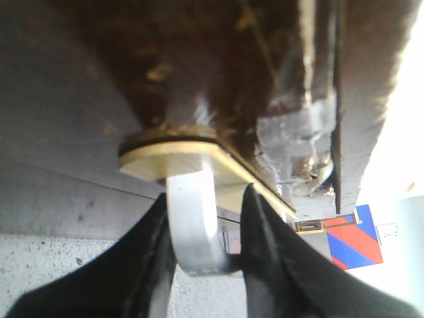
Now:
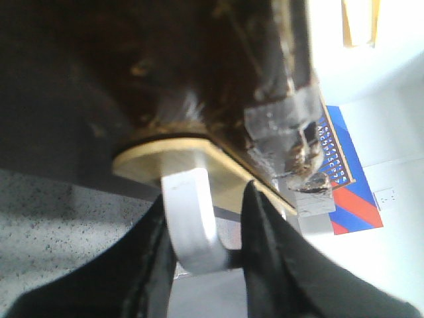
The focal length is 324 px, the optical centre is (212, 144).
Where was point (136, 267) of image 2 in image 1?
on the gripper
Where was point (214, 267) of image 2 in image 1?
moved
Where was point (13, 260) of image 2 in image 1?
out of view
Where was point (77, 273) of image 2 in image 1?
on the gripper
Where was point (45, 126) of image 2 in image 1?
moved
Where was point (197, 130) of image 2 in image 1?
moved
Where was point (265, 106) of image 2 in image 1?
moved
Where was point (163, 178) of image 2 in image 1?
moved
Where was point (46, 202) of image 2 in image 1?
out of view
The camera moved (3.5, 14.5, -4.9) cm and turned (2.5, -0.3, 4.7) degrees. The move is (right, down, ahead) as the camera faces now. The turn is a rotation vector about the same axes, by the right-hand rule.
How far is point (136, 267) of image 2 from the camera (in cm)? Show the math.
In image 1: it moves with the camera, so can't triangulate
Estimated depth ≈ 7.3 cm
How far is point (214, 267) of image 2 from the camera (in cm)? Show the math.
In image 1: it moved, so can't triangulate
Estimated depth ≈ 10.1 cm
